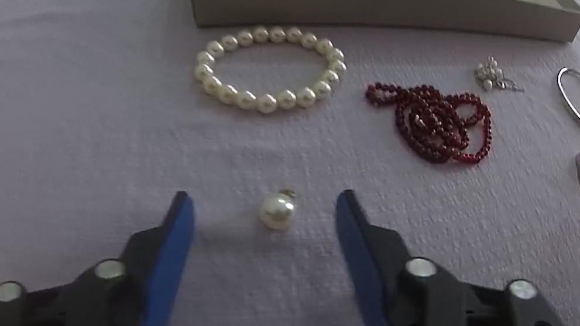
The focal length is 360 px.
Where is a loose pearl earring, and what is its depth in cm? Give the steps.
Position in the image: (277, 211)
Opposite edges: (277, 192), (277, 230)
Span in pixels = 230 - 192 = 38 px
True span: about 1.4 cm
Distance = focal length * true span / span in pixels = 360 * 1.4 / 38 = 13.3 cm
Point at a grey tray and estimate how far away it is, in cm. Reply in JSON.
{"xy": [385, 5], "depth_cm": 20.3}
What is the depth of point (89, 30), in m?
0.205
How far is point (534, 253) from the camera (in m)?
0.121
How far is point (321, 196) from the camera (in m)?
0.141
